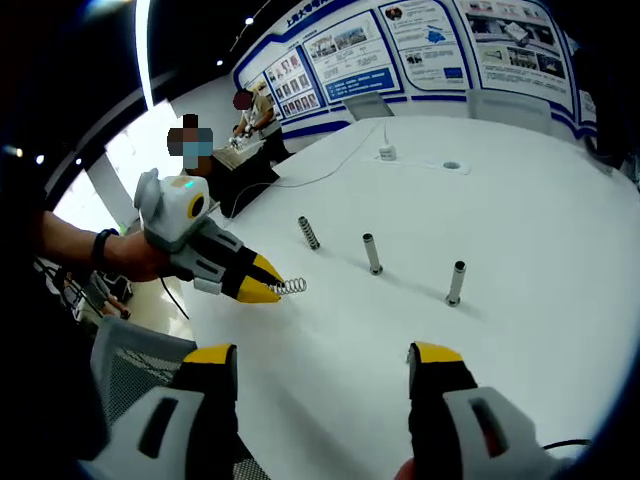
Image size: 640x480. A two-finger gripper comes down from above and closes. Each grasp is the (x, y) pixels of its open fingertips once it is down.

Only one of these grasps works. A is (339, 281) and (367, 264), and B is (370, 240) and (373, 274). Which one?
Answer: B

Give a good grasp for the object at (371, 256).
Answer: [[357, 261], [388, 251]]

